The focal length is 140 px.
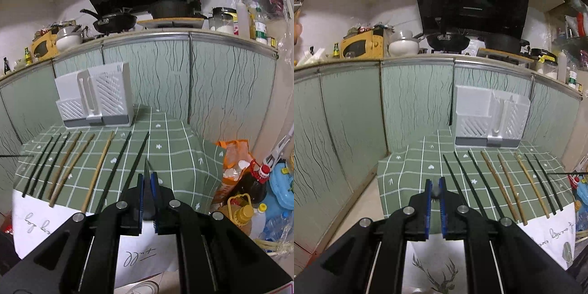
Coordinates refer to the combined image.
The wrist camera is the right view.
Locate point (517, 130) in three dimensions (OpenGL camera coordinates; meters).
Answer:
(0.250, 0.055, -0.408)

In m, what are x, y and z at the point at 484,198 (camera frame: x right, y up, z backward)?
(0.094, -0.107, -0.267)

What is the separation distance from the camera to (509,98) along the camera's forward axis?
0.43 metres

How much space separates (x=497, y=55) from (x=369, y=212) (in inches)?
51.66

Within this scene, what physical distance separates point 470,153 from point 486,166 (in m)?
0.07

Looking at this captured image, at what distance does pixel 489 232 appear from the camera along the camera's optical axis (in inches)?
2.55

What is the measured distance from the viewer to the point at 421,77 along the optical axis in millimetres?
709

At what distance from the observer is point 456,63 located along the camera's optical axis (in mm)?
642

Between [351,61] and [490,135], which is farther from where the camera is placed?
[351,61]

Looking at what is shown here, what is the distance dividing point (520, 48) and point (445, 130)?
0.87 meters

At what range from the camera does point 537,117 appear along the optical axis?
0.67 metres

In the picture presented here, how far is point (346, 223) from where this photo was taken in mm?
553

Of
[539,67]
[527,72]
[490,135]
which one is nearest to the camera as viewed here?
[490,135]

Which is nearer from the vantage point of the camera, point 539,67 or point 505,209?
point 505,209

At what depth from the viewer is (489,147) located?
43.7 centimetres

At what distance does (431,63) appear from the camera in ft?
2.16

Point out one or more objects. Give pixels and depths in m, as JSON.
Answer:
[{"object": "white rack", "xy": [490, 119], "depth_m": 0.388}, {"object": "counter", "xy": [411, 178], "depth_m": 0.301}]

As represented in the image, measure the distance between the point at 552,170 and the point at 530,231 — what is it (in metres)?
0.27
